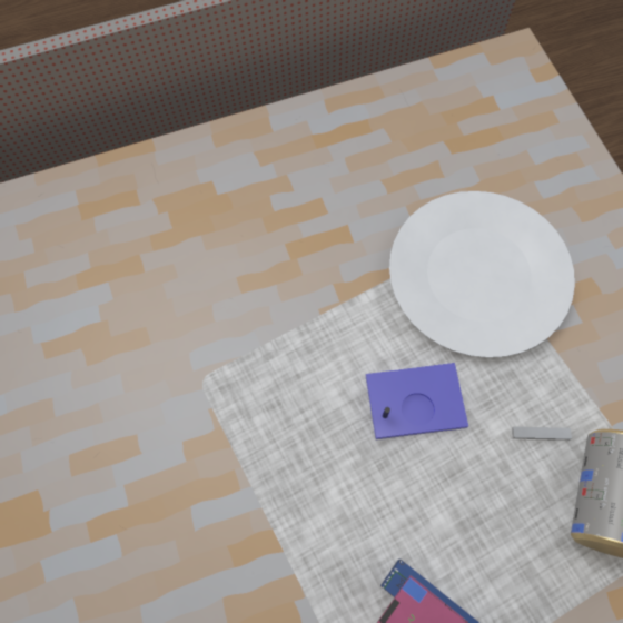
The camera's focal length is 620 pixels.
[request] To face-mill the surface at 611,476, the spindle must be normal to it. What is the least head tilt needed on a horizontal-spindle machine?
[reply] 54°
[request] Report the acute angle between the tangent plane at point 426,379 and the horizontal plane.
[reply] 0°
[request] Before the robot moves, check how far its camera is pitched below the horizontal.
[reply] 68°
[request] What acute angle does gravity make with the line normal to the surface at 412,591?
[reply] 17°
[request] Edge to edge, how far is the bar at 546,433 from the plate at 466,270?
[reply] 7.8cm
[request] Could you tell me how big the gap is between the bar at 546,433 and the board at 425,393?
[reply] 4.8cm
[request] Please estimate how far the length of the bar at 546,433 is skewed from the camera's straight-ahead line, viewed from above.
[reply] 85°
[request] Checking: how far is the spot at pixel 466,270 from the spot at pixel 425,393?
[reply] 16.3cm
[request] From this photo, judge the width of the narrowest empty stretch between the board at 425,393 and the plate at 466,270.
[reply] 1.2cm
